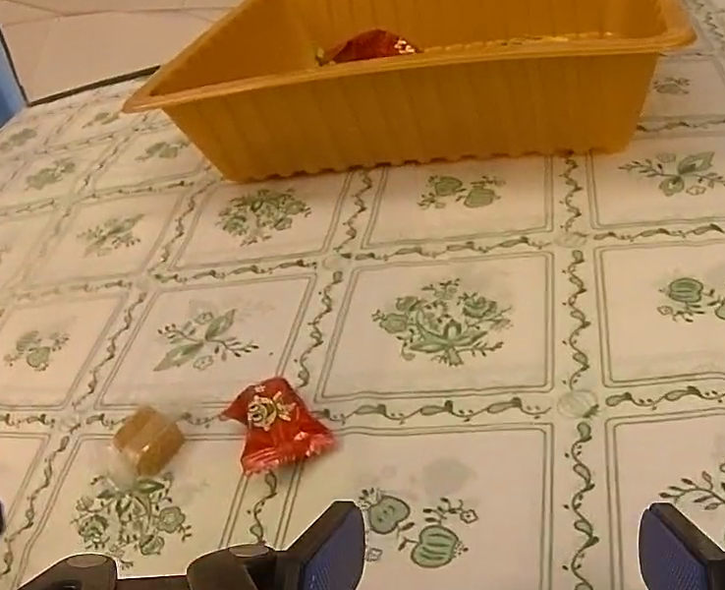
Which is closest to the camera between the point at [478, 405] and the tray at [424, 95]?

point at [478, 405]

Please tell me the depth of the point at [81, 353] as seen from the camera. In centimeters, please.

32.5

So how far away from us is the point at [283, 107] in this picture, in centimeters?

34.4

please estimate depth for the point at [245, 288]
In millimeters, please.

327

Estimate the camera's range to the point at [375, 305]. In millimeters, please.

292

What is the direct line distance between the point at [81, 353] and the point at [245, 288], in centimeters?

8.4

